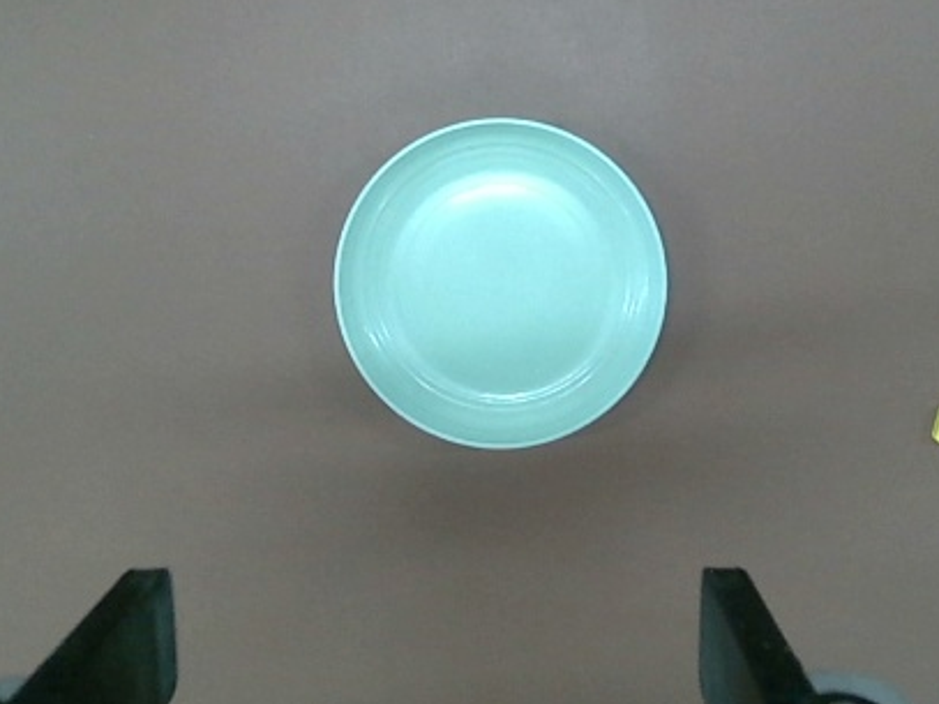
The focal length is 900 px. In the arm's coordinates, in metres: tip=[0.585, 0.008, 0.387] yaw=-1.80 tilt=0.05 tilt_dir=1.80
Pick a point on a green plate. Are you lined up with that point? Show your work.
Green plate: pixel (501, 275)
Spot straight below the gripper: (508, 283)
Gap right in the image: about -0.004 m
Gap up in the image: about 0.005 m
Image right, in the arm's axes = (cos(yaw), sin(yaw)) = (cos(-1.80), sin(-1.80)) = (-0.227, -0.974)
Image up, in the arm's axes = (-sin(yaw), cos(yaw)) = (0.974, -0.227)
Move = gap right * image right + gap up * image up = -0.004 * (-0.227, -0.974) + 0.005 * (0.974, -0.227) = (0.006, 0.003) m
New position = tip + move = (0.585, 0.008) + (0.006, 0.003) = (0.591, 0.011) m
Length of the move = sqrt(0.006^2 + 0.003^2) = 0.007 m
Lined up (within 0.02 m)? 0.007 < 0.02, so yes
